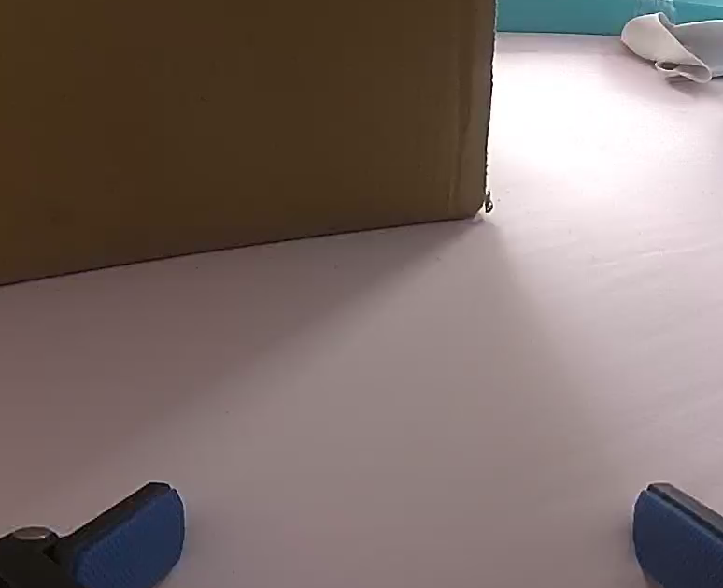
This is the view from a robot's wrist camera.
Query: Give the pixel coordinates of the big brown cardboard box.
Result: (77, 45)
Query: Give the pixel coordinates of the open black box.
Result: no open black box in this image
